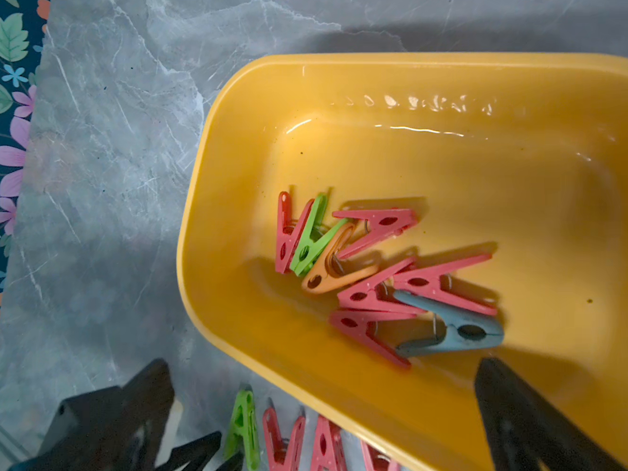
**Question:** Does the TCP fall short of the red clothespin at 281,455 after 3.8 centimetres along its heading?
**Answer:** Yes.

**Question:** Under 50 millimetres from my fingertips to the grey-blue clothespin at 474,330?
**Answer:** No.

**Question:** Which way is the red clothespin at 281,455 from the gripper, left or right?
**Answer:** left

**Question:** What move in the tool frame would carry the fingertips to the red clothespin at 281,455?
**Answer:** Left: 2.4 centimetres, down: 16.6 centimetres, forward: 6.2 centimetres.

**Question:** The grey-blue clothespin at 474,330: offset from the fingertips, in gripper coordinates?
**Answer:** Right: 8.6 centimetres, down: 5.1 centimetres, forward: 6.2 centimetres.

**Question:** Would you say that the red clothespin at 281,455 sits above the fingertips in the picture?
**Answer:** No.

